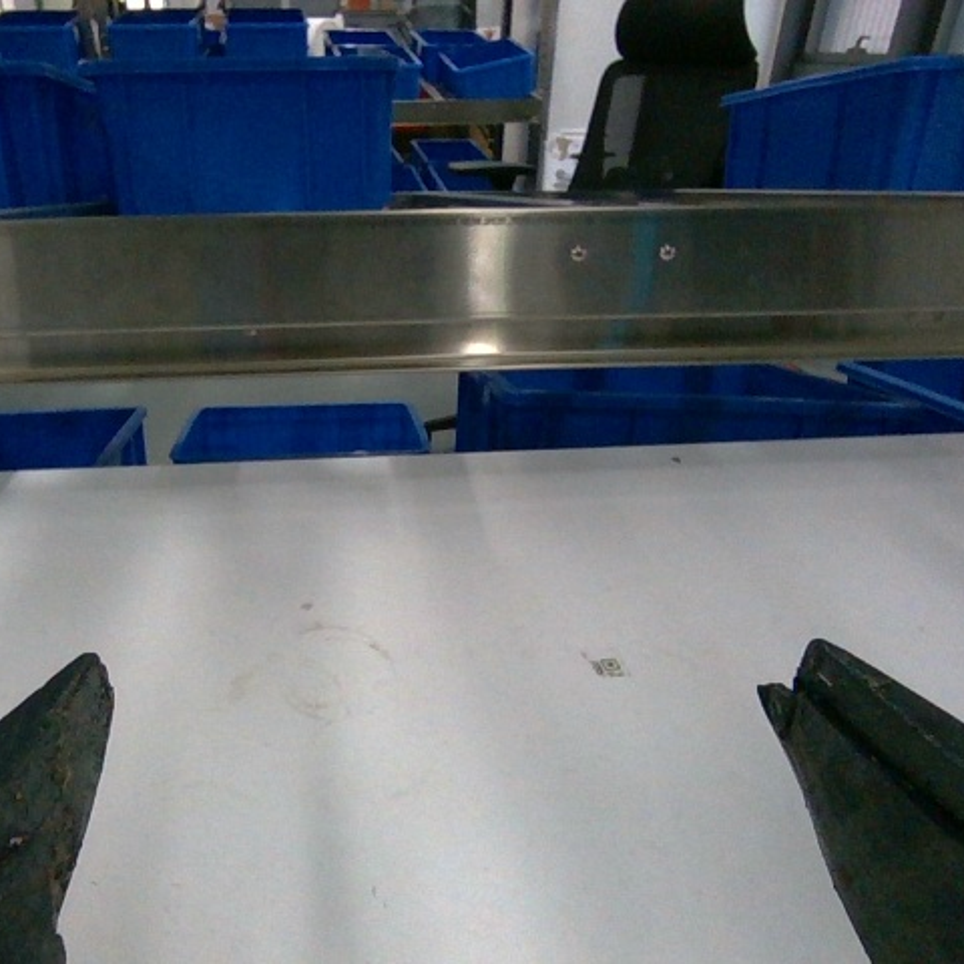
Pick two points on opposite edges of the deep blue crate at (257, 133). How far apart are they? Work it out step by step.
Actual size ≈ 31.1 cm
Opposite edges: (108, 137), (387, 131)
Apparent size = √((387 - 108)² + (137 - 131)²) = 279 px
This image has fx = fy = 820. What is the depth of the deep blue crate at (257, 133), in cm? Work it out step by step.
Distance = focal length · actual size / apparent size = 820 · 31.1 / 279 = 91.4 cm
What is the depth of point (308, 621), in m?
0.437
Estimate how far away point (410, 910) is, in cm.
29.3
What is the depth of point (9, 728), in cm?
8.3
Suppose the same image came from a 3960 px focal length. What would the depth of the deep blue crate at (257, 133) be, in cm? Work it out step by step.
Distance = focal length · actual size / apparent size = 3960 · 31.1 / 279 = 441.4 cm
